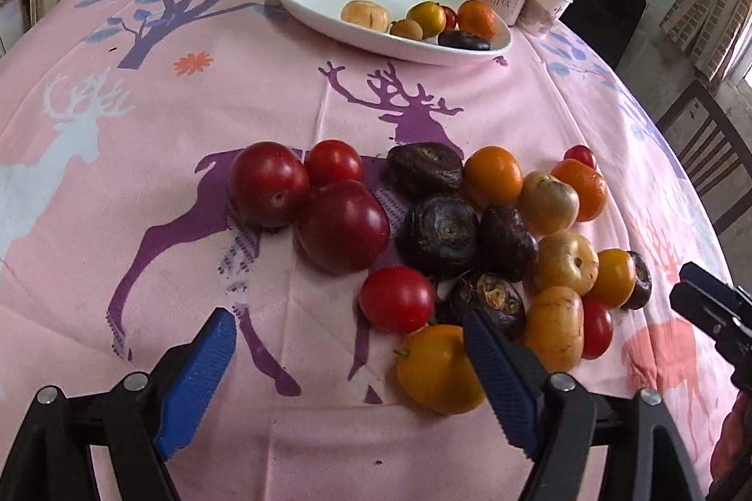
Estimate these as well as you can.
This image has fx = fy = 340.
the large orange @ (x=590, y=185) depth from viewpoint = 0.182 m
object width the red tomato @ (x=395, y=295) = 0.031 m
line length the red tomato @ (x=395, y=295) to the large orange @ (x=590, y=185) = 0.156 m
